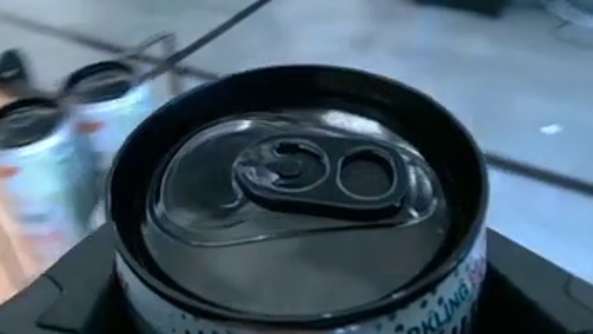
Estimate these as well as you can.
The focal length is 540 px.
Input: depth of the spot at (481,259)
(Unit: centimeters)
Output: 8.1
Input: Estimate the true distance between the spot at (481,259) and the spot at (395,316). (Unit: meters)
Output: 0.018
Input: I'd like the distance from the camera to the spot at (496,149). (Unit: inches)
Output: 76.3
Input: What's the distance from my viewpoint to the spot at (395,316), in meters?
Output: 0.071
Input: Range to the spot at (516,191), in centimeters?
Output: 176.2
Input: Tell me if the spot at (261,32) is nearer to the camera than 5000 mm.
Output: Yep.
